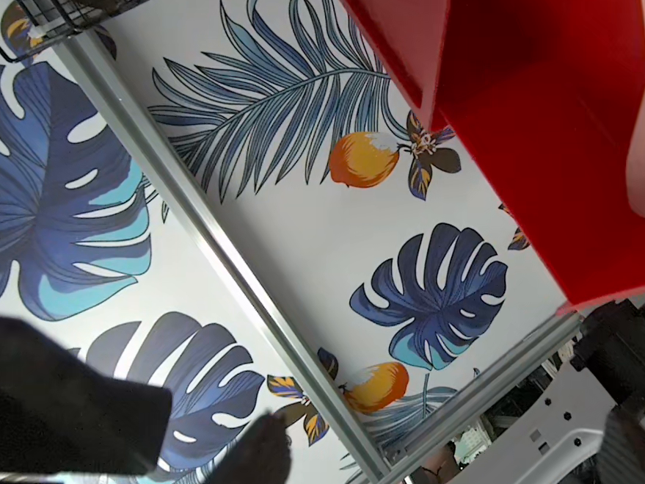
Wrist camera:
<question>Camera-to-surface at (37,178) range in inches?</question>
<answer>20.9</answer>
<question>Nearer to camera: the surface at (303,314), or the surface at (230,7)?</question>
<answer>surface at (230,7)</answer>
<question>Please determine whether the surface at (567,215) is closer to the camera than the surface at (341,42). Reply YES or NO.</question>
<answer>YES</answer>
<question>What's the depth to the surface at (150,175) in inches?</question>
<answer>20.3</answer>
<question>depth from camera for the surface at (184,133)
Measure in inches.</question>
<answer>21.2</answer>
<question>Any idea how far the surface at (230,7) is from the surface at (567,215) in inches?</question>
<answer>16.7</answer>
